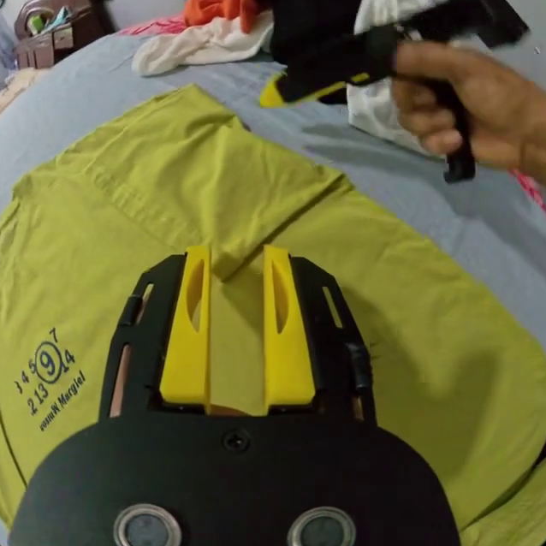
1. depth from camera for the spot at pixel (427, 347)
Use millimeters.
202 millimeters
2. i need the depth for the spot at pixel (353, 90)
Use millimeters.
263 millimeters
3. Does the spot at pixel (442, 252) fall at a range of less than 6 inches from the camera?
no
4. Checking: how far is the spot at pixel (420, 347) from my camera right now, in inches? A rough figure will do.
8 inches
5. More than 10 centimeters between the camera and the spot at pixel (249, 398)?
yes
